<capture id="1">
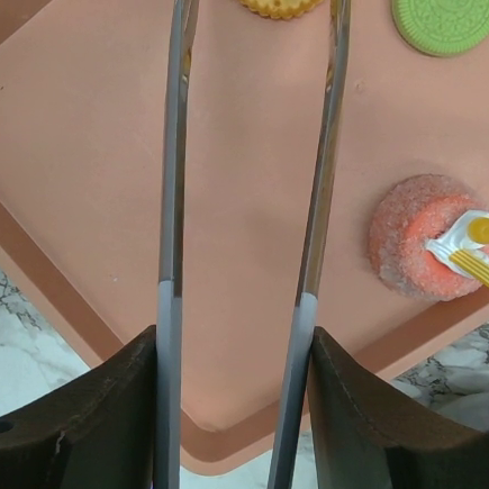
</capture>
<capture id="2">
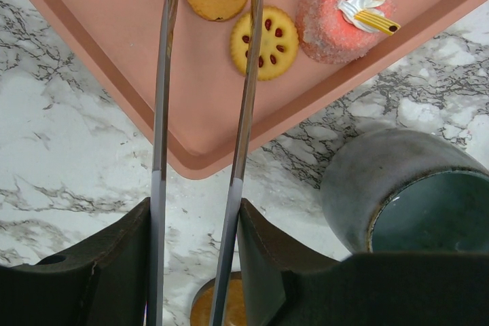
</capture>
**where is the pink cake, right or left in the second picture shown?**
Right.

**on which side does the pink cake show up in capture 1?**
Right.

